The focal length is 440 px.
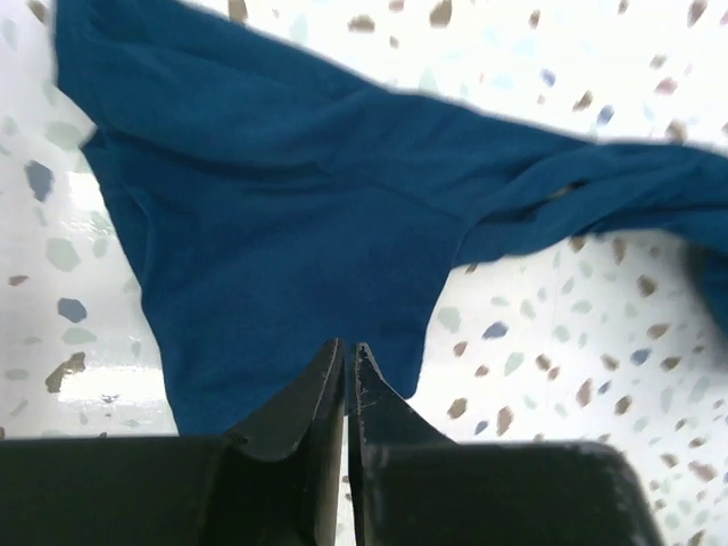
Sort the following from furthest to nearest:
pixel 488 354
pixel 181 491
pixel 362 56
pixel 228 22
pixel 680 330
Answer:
pixel 680 330, pixel 488 354, pixel 362 56, pixel 228 22, pixel 181 491

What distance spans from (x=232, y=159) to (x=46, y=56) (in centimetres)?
11.4

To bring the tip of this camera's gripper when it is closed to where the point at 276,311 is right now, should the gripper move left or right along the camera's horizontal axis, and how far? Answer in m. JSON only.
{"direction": "left", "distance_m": 0.049}

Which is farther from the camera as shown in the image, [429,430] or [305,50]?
[305,50]

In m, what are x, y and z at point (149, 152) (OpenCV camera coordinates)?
(-0.123, -0.069, 0.244)

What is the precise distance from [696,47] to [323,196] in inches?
13.35

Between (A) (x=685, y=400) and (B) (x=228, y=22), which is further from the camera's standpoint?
(A) (x=685, y=400)

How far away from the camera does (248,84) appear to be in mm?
253

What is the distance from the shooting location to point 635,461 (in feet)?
1.165

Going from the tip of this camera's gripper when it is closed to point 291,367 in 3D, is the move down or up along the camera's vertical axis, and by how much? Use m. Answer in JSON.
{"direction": "down", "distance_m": 0.031}

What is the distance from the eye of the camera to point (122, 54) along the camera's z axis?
234 mm

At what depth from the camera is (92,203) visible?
24.8 centimetres

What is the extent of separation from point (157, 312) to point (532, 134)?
27.0 centimetres

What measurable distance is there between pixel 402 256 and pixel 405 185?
0.045 m

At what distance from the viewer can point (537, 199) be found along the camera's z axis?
1.011 ft

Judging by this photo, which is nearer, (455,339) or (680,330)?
(455,339)

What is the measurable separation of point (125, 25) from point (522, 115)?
258mm

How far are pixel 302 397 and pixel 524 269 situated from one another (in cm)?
26.3

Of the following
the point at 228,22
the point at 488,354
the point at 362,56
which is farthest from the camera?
the point at 488,354

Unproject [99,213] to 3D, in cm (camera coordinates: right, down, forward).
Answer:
(-15.4, -3.6, 24.9)

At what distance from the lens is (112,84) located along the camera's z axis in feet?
0.769

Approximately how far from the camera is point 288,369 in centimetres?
27.1

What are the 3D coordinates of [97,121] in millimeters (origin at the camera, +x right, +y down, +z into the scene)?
(-150, -85, 240)

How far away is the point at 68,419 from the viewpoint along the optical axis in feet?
0.812

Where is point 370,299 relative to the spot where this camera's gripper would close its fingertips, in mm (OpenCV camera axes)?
(7, -10, 135)

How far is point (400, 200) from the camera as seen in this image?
0.932ft

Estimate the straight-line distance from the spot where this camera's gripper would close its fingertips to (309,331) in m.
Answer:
0.131
